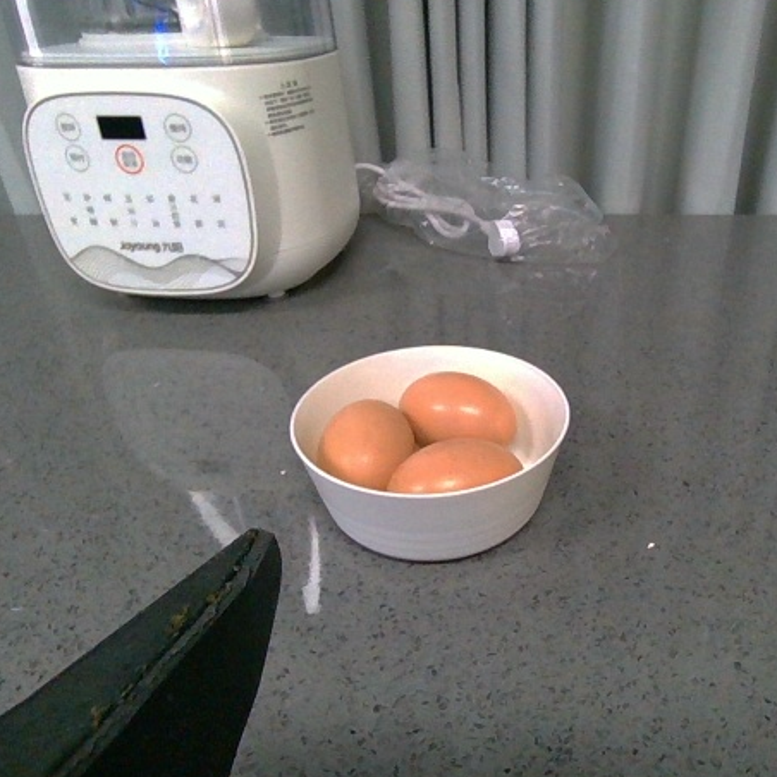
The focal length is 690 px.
Relative to the end effector, the egg at (447, 404) falls on the left.
The white bowl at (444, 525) lies roughly 16 cm from the fingertips.
The forward distance from the fingertips along the approach axis to the white kitchen appliance is 37 cm.
Projected onto the approach axis, the distance from the fingertips to the egg at (447, 404) comes to 19 cm.
In the photo, the white kitchen appliance is found to the left of the gripper.
